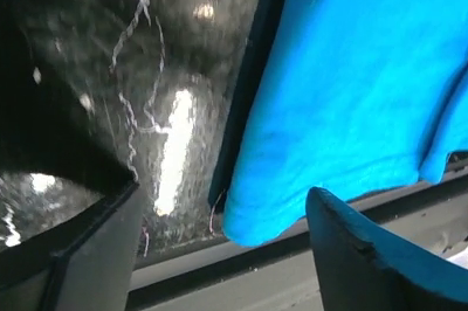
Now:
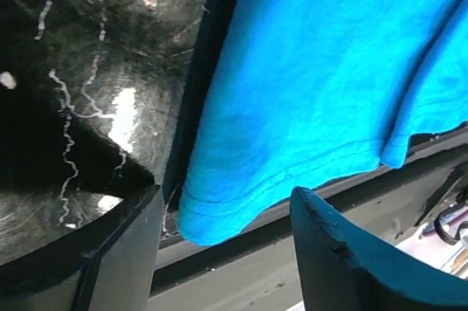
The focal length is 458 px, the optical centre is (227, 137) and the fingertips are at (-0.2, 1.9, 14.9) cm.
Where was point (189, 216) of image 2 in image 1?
[232, 218]
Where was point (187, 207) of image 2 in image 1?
[231, 210]
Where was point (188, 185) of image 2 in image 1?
[232, 191]
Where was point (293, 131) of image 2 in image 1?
[329, 145]
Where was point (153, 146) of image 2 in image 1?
[202, 156]
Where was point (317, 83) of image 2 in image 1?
[352, 103]
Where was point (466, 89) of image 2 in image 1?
out of view
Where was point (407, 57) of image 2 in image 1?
[444, 79]
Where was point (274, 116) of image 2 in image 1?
[310, 132]
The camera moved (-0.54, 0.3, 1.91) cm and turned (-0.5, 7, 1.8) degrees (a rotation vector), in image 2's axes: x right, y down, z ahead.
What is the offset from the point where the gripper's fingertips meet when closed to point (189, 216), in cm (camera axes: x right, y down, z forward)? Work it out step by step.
In image 1: (232, 218)
Lens distortion: small, but there's too little parallax to triangulate reliably
Estimated depth ~ 15.4 cm
Right of the camera = (x - centre x) * depth / focal length = (189 - 227) * 15.4 / 458 = -1.3 cm
Down from the camera = (y - centre y) * depth / focal length = (216 - 137) * 15.4 / 458 = 2.7 cm
Offset = (right, down, depth) - fingertips = (-1.3, 2.7, 15.4) - (-0.2, 1.9, 14.9) = (-1.1, 0.8, 0.5) cm
Is that point where the fingertips would close? yes
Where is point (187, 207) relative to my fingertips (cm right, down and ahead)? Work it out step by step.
In image 1: (231, 210)
Lens distortion: small
Without the rotation = (231, 210) rotated by (0.5, -7, -1.8) degrees = (177, 207)
Parallax in x = 177 - 187 = -10 px
Pixels from centre = 177 - 227 = -50 px
Depth = (focal length * move right - pixels from centre * move ahead) / parallax = (458 * (-0.54) - (-50) * 1.91) / (-10) = (-247.32 - (-95.5)) / (-10) = -151.82 / (-10) = 15.2 cm
Right of the camera = (x - centre x) * depth / focal length = (187 - 227) * 15.2 / 458 = -1.3 cm
Down from the camera = (y - centre y) * depth / focal length = (207 - 137) * 15.2 / 458 = 2.3 cm
Offset = (right, down, depth) - fingertips = (-1.3, 2.3, 15.2) - (-0.2, 1.9, 14.9) = (-1.1, 0.4, 0.3) cm
Is that point where the fingertips would close? yes
